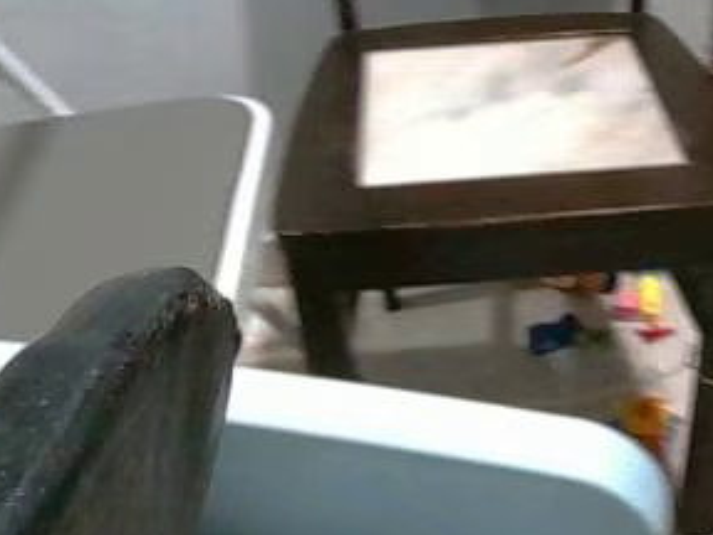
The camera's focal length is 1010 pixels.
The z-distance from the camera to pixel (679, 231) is thirty-one inches.
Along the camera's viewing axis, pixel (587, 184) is thirty-two inches out.
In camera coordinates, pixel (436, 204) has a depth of thirty-two inches.
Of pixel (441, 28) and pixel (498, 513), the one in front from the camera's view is pixel (498, 513).
